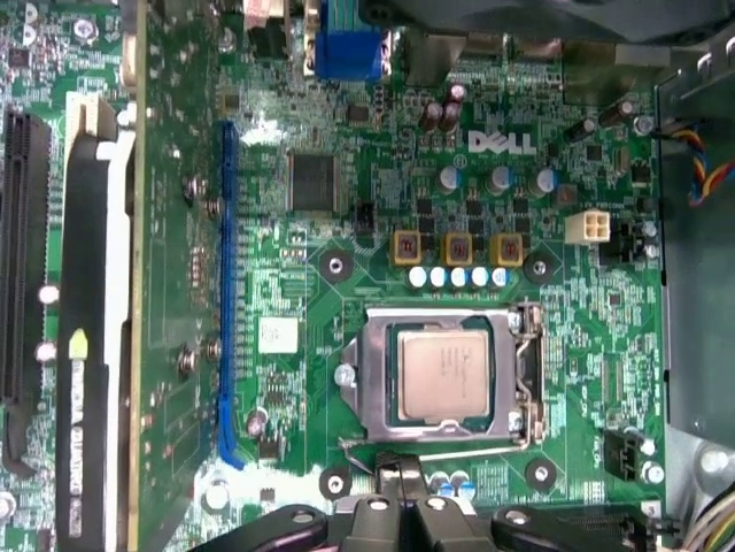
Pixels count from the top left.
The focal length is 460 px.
How wide does the cpu seen at (447, 370) measure in centimetres? A rough figure will do. Write numbers in words. -> Three centimetres.
How far off is the graphics card seen at (86, 346) from whoever took this picture in centimetres? A rough figure will do. Write numbers in words. -> Eight centimetres.
Let me check the distance from the cpu seen at (447, 370) to the green motherboard seen at (346, 185). Use centimetres. A rough figure will do. Write numbers in words. -> Seven centimetres.
